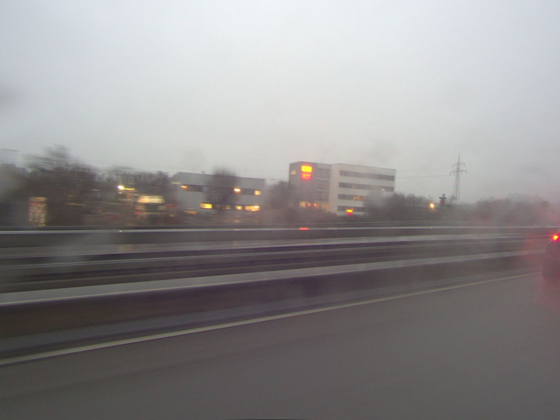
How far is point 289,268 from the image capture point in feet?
23.1

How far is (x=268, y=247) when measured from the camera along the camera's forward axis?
7.24 meters

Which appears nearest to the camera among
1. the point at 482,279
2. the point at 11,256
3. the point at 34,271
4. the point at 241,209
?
the point at 34,271

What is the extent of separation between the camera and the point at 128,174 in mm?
19920

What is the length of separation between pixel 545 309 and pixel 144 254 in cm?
746

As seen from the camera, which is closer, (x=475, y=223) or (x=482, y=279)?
(x=482, y=279)

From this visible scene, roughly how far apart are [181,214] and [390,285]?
18097 millimetres

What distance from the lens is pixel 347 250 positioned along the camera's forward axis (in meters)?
7.36

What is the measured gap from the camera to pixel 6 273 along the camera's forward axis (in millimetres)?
4313

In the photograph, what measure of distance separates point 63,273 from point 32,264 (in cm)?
38

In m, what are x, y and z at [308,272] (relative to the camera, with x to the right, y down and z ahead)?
(0.65, 1.39, 7.95)

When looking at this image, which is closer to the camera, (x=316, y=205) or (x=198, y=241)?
(x=198, y=241)

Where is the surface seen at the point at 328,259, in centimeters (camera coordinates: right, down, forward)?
(98, 99, 711)

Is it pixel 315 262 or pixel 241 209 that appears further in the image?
pixel 241 209

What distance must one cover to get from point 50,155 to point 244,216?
2049 centimetres

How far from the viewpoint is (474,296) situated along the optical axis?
256 inches

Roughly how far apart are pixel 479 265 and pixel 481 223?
5.64 feet

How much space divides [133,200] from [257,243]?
15.9 m

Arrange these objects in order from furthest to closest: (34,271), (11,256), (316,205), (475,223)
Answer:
(316,205) > (475,223) > (11,256) > (34,271)

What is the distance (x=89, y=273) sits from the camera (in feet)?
15.9

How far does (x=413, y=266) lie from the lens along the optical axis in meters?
8.94

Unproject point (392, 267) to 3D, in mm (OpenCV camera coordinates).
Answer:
(2788, 1360, 8599)

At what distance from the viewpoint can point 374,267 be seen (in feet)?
27.1
